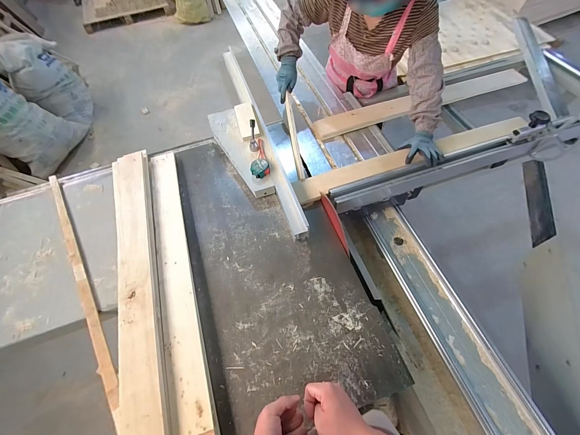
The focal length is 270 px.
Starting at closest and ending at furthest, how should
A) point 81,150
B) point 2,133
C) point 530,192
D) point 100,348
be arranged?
point 100,348 < point 2,133 < point 530,192 < point 81,150

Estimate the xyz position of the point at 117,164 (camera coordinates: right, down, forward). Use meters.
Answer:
(-0.591, -0.184, 0.925)

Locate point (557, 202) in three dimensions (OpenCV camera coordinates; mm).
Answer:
(2024, -114, 2041)

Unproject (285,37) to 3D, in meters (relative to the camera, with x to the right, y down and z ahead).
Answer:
(-0.017, -0.675, 1.010)

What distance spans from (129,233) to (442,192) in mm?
1934

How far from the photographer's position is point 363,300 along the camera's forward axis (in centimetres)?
74.6

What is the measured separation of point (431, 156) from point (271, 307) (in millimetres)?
734

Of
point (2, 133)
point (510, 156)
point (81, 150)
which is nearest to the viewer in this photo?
point (510, 156)

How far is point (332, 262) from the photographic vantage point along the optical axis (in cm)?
81.5

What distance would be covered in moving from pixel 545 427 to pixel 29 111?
2389 millimetres

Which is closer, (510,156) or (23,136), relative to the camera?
(510,156)

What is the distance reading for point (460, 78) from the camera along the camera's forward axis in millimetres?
1351

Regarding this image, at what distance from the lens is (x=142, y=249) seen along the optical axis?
0.763 m

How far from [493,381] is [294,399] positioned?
0.611m

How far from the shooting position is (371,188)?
0.889m

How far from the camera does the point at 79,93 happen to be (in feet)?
5.775

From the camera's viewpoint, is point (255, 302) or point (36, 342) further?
point (36, 342)

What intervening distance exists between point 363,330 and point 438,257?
1398mm

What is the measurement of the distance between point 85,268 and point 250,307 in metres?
0.486

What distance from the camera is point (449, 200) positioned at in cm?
191.0

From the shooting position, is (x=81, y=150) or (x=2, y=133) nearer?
(x=2, y=133)

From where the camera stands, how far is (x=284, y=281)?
2.604 feet

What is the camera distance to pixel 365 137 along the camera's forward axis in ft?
3.575
